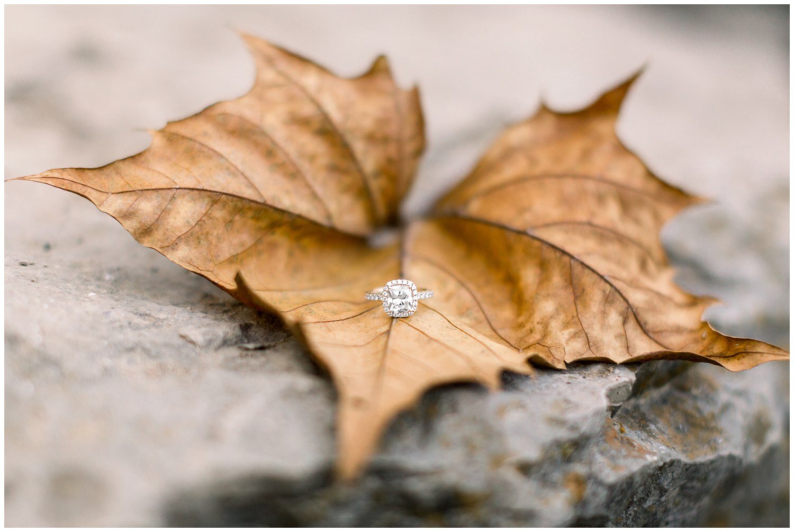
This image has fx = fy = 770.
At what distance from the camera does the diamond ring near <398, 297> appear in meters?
~0.216 m
